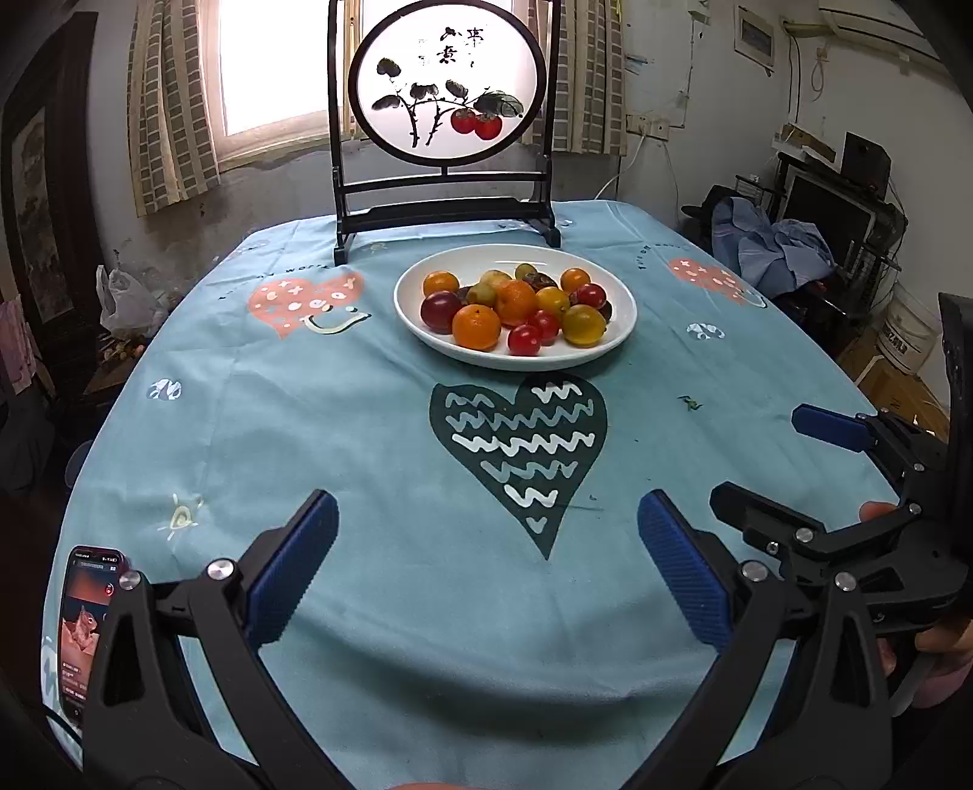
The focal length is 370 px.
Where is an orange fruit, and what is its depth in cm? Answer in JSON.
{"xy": [474, 324], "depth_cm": 32.6}
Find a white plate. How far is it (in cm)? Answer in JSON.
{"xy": [467, 262], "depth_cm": 46.3}
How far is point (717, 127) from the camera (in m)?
1.018
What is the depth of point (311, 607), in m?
0.170
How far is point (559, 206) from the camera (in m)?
0.739
